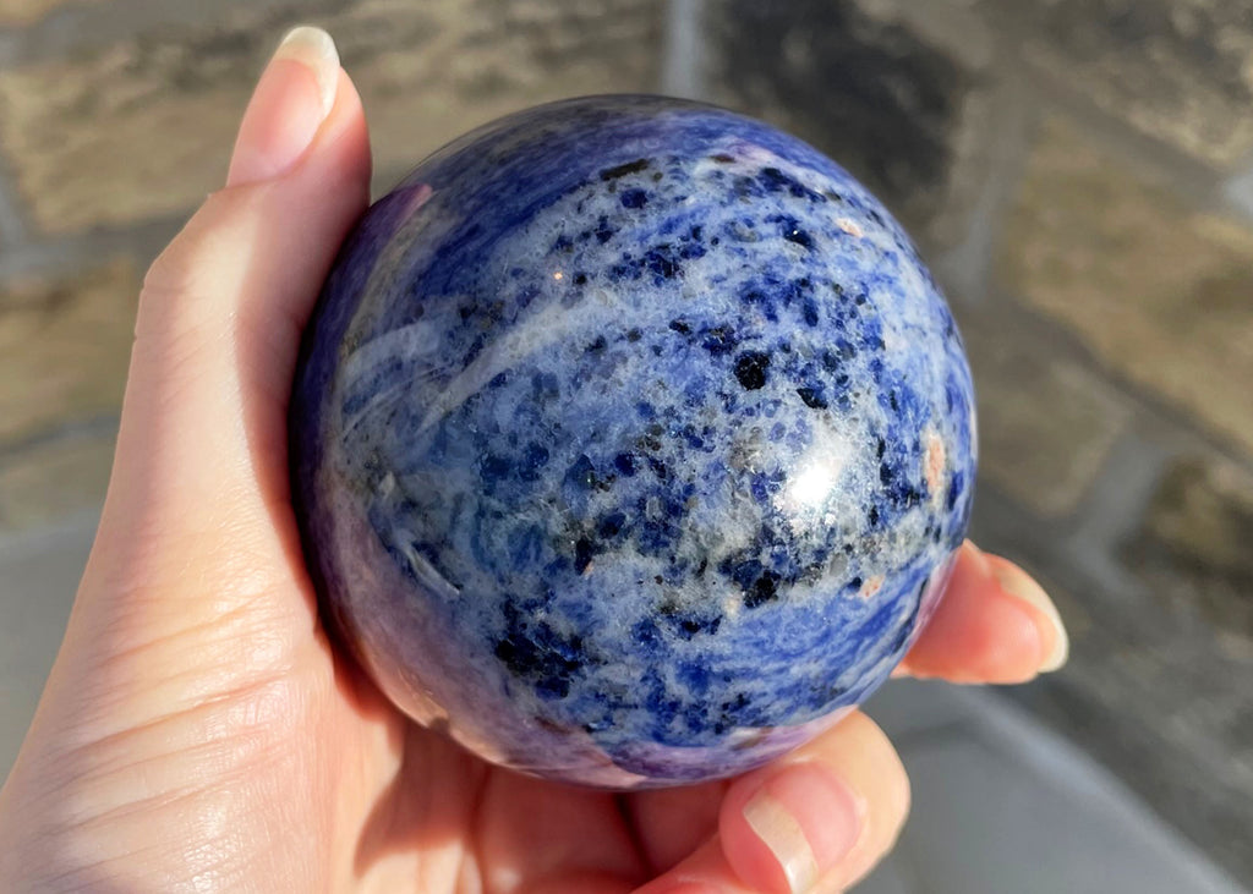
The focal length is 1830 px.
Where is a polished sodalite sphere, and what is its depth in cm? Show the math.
Location: (632, 442)
Opposite edges: (627, 783), (636, 97)
Size in pixels = √((636 - 627)² + (783 - 97)²) = 686 px
True size ≈ 7.5 cm
Depth = focal length × true size / size in pixels = 1830 × 7.5 / 686 = 20.0 cm
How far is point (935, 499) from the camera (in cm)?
20.6
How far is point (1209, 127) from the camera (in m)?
0.288
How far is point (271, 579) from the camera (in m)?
0.226
